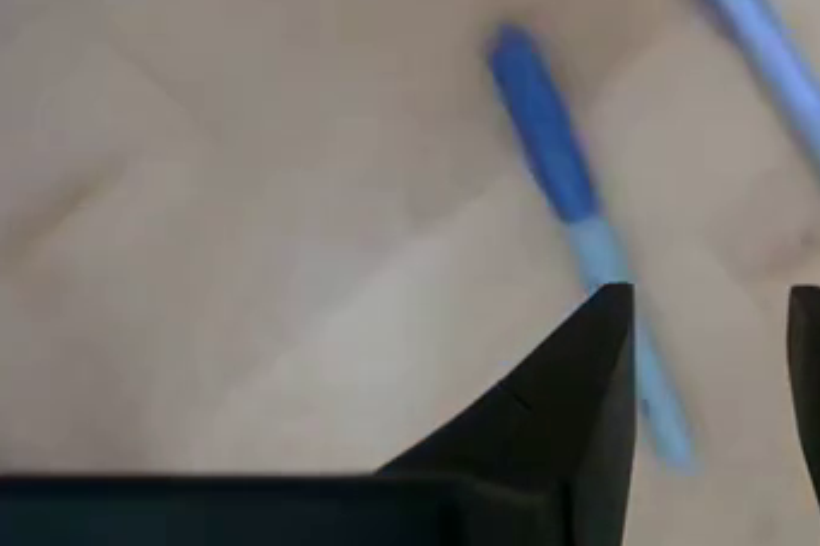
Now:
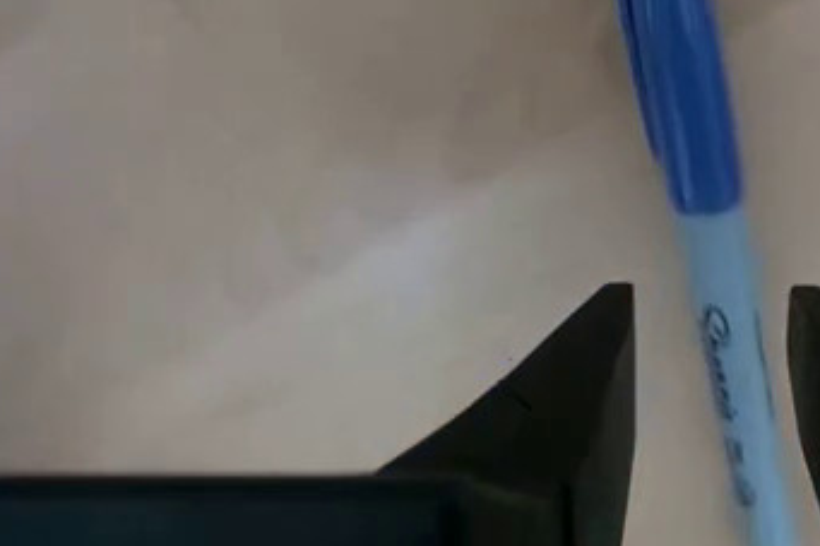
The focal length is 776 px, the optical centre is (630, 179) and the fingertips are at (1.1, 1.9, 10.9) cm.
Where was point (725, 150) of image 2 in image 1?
[582, 182]
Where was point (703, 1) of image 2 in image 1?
[553, 94]
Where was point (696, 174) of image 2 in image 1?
[569, 197]
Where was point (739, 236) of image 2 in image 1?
[605, 232]
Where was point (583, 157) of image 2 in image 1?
[497, 201]
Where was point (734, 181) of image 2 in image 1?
[595, 198]
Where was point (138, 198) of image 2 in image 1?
[205, 273]
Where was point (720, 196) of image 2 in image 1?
[587, 208]
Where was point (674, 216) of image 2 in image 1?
[560, 226]
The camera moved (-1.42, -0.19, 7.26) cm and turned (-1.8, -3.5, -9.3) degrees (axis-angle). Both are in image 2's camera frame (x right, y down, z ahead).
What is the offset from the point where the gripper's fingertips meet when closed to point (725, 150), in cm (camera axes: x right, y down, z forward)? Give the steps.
In image 1: (582, 182)
Lens distortion: small
Without the rotation = (582, 182) rotated by (1.8, 3.5, 9.3) degrees = (631, 154)
Shift in x = 631 - 725 = -94 px
Pixels from centre = 631 - 630 = 1 px
Depth = (focal length * move right - pixels from centre * move ahead) / shift = (776 * (-1.42) - 1 * 7.26) / (-94) = (-1101.92 - 7.26) / (-94) = -1109.18 / (-94) = 11.8 cm
Right of the camera = (x - centre x) * depth / focal length = (725 - 630) * 11.8 / 776 = 1.4 cm
Down from the camera = (y - centre y) * depth / focal length = (150 - 179) * 11.8 / 776 = -0.4 cm
Offset = (right, down, depth) - fingertips = (1.4, -0.4, 11.8) - (1.1, 1.9, 10.9) = (0.3, -2.3, 0.9) cm
Between the fingers? no
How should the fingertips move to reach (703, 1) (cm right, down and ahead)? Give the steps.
In image 1: (553, 94)
Lens distortion: small
Without the rotation = (553, 94) rotated by (1.8, 3.5, 9.3) degrees = (617, 62)
Shift in x = 617 - 703 = -86 px
Pixels from centre = 617 - 630 = -13 px
Depth = (focal length * move right - pixels from centre * move ahead) / shift = (776 * (-1.42) - (-13) * 7.26) / (-86) = (-1101.92 - (-94.38)) / (-86) = -1007.54 / (-86) = 11.7 cm
Right of the camera = (x - centre x) * depth / focal length = (703 - 630) * 11.7 / 776 = 1.1 cm
Down from the camera = (y - centre y) * depth / focal length = (1 - 179) * 11.7 / 776 = -2.7 cm
Offset = (right, down, depth) - fingertips = (1.1, -2.7, 11.7) - (1.1, 1.9, 10.9) = (0.0, -4.6, 0.8) cm
Between the fingers? no
